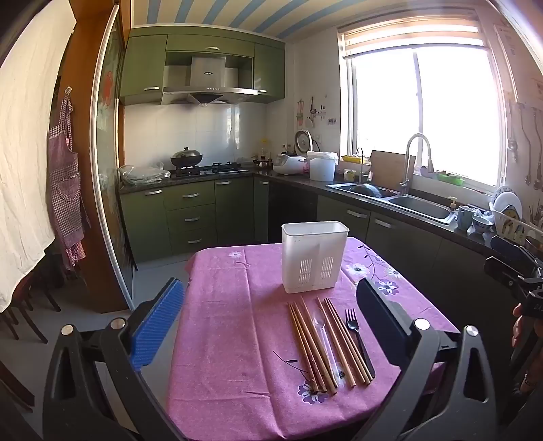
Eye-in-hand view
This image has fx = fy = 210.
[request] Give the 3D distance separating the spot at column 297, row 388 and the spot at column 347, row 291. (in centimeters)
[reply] 28.4
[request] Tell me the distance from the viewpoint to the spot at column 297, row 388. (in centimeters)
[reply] 24.3
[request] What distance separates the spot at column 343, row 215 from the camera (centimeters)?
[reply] 112.9
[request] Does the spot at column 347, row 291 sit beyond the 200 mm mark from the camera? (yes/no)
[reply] yes
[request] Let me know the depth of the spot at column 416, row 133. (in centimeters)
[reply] 93.3
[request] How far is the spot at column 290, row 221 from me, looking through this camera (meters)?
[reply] 1.609
